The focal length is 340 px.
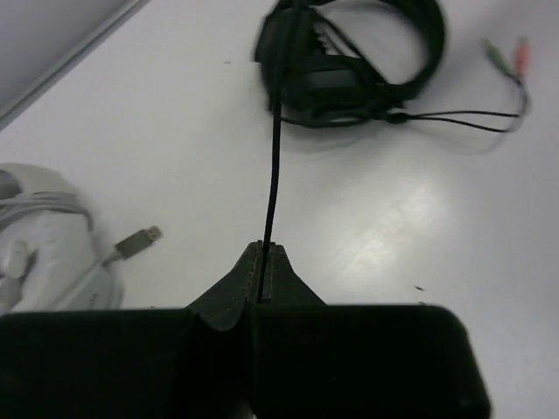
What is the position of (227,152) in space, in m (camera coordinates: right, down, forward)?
(-0.055, -0.060, 0.365)

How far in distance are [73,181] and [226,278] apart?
367 millimetres

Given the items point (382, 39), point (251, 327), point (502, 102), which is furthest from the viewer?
point (382, 39)

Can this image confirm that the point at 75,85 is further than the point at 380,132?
Yes

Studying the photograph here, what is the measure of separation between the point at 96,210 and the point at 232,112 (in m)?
0.184

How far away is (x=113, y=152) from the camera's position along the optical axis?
392 mm

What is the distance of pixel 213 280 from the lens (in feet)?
1.096

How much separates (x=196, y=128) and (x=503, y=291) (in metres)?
0.337

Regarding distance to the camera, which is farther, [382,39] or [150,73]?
[150,73]

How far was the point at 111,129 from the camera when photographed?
0.400 meters

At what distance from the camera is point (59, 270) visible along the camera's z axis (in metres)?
0.280

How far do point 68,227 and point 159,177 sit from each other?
10.6 centimetres

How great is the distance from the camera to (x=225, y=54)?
396 mm

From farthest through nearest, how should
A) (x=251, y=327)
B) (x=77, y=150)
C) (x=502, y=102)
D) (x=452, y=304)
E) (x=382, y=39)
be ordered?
(x=77, y=150) > (x=382, y=39) > (x=502, y=102) > (x=452, y=304) > (x=251, y=327)

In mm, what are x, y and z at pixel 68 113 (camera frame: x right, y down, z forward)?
(-258, -118, 418)

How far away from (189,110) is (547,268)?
0.379 metres

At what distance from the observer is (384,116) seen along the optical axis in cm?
31.3

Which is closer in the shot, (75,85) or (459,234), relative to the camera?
(459,234)

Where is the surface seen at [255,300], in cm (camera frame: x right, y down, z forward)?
(-0.6, 2.3, 8.7)

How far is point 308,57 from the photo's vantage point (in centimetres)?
29.1

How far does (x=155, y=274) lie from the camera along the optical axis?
1.138ft

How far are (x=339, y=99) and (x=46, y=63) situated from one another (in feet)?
1.369

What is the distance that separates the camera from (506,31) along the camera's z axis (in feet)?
1.116
